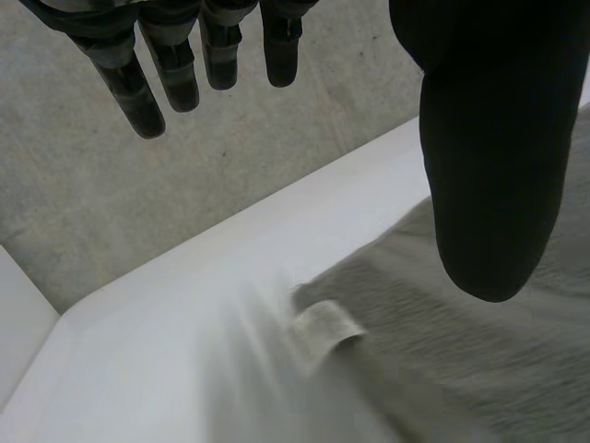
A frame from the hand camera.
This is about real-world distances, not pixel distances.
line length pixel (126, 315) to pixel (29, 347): 13.4 cm.
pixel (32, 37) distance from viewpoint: 49.6 cm.
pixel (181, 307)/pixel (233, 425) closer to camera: Pixel (233, 425).
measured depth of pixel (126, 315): 45.0 cm.
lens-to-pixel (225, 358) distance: 29.2 cm.
